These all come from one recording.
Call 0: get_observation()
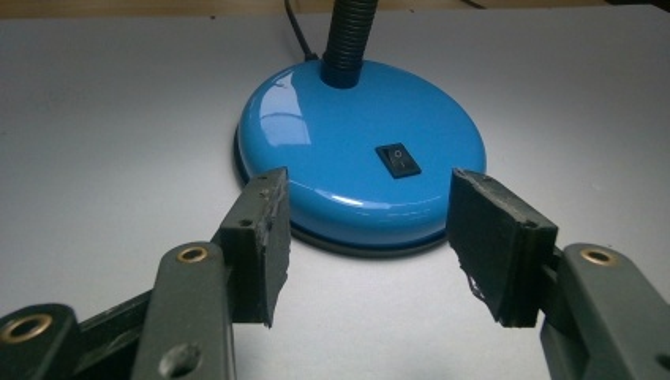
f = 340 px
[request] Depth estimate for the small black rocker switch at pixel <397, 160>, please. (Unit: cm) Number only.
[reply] 16.7
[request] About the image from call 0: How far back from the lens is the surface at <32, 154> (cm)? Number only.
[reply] 17.3
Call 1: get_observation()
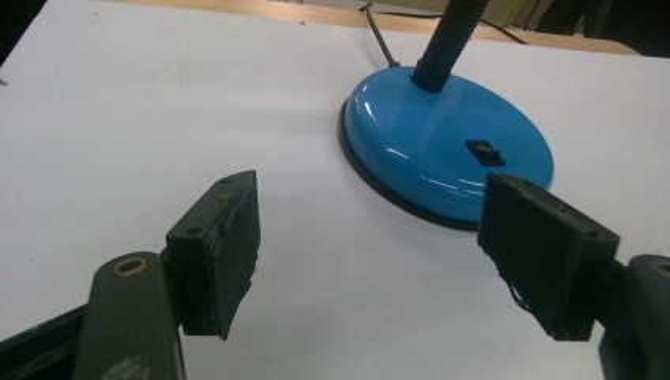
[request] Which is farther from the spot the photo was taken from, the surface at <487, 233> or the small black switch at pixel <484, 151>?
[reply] small black switch at pixel <484, 151>
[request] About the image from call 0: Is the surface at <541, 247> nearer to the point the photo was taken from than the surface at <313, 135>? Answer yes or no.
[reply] Yes.
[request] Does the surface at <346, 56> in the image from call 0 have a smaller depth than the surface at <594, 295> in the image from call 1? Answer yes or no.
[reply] No.
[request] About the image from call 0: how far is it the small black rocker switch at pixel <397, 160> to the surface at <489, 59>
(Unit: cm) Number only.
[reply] 20.6
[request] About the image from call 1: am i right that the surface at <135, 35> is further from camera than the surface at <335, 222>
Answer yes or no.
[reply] Yes.
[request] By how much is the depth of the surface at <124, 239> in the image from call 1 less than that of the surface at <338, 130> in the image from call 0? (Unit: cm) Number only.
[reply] 3.5
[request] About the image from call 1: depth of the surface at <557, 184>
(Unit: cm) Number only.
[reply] 23.7
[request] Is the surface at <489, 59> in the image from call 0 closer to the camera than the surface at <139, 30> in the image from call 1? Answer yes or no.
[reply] No.
